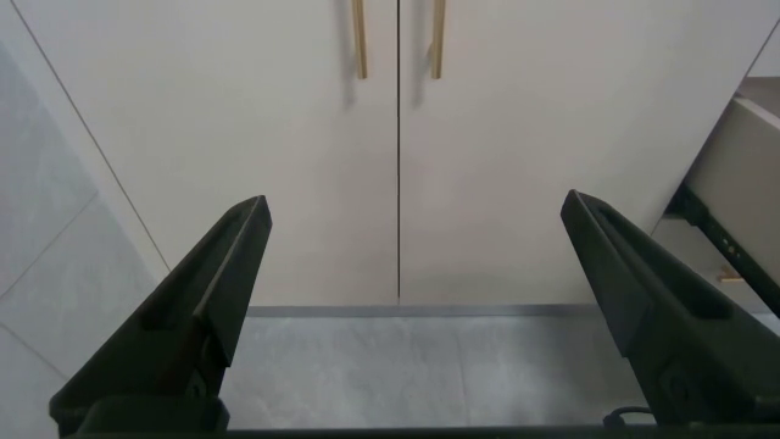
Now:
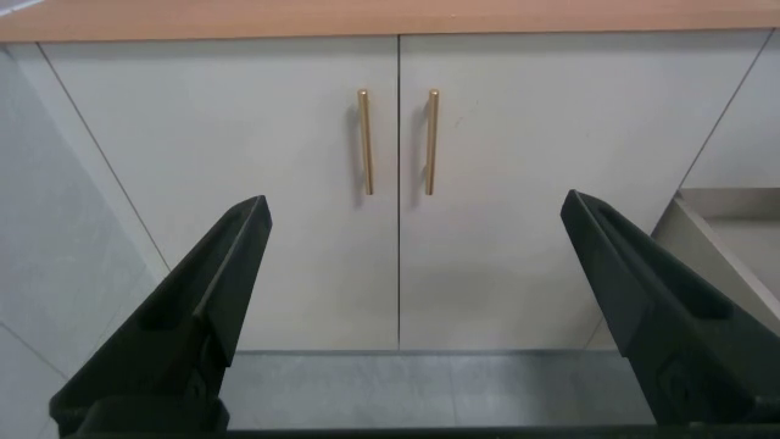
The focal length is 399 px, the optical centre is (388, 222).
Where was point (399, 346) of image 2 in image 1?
[399, 302]
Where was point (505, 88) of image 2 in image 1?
out of view
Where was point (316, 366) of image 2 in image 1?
[305, 328]
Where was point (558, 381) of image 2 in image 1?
[580, 343]
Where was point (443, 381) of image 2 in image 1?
[449, 343]
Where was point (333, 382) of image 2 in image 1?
[324, 345]
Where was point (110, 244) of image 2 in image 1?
[50, 154]
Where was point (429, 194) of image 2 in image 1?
[437, 78]
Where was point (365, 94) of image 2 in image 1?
out of view
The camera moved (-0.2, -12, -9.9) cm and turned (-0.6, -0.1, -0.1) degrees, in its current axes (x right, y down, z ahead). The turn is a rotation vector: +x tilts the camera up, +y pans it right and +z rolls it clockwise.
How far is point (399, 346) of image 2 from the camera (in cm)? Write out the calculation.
Match in image 1: (399, 302)
Lens distortion: small
Without the rotation = (399, 302) rotated by (0.6, 0.1, 0.1) degrees = (400, 298)
Parallax in y = 298 − 346 = -48 px
Pixels from centre = 298 − 222 = 76 px
Depth = (focal length × move down − pixels from centre × move ahead) ÷ parallax = (399 × (-12) − 76 × (-9.9)) ÷ (-48) = (-4788 − (-752.4)) ÷ (-48) = -4035.6 ÷ (-48) = 84.1 cm
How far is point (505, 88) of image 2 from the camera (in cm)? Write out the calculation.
Match in image 1: out of view, so can't triangulate
Depth ≈ 42.4 cm
